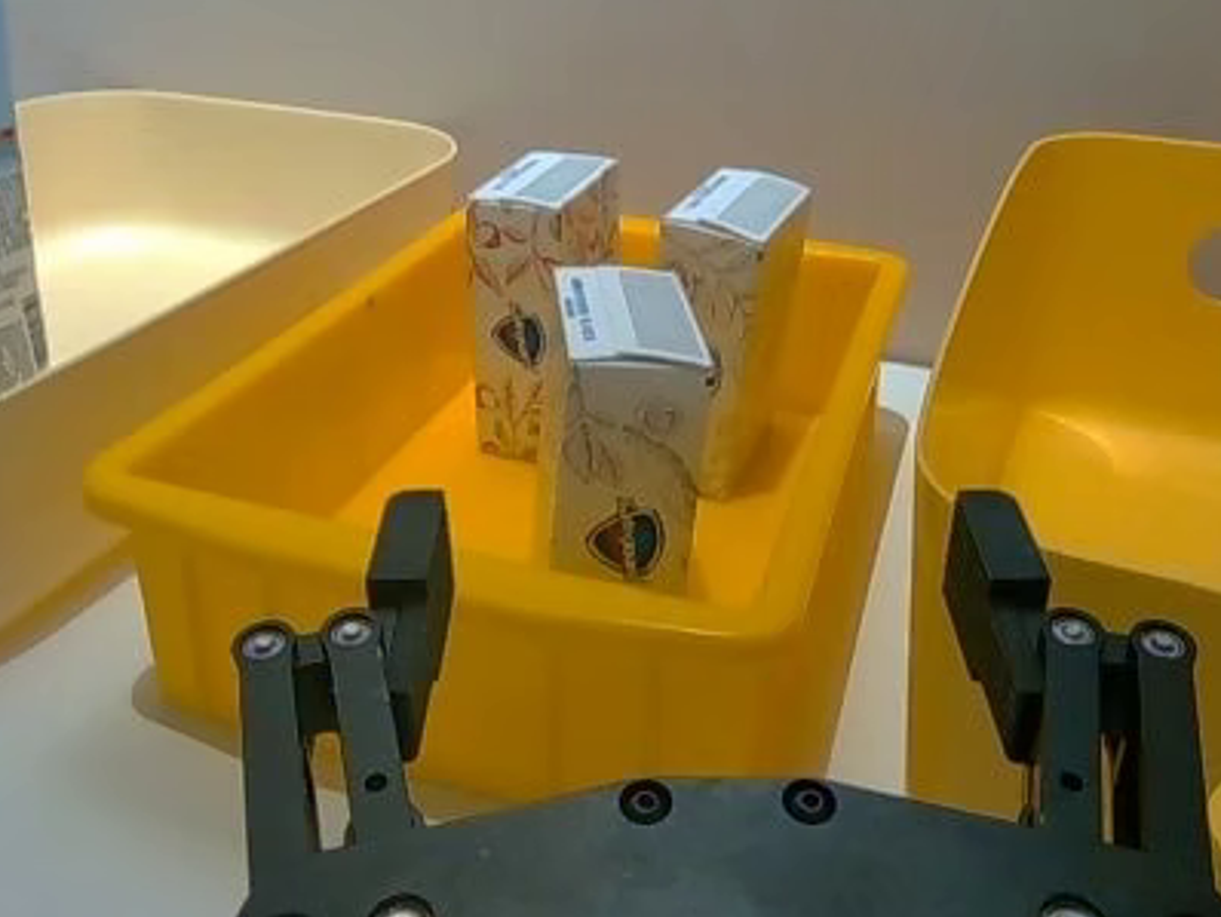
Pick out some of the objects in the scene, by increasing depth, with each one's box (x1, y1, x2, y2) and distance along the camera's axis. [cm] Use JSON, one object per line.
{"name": "small patterned box", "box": [537, 267, 712, 595], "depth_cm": 28.7}
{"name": "yellow plastic tray", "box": [86, 218, 905, 797], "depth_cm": 36.0}
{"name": "small patterned box", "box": [660, 169, 810, 497], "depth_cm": 37.8}
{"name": "small patterned box", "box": [466, 150, 617, 460], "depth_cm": 39.7}

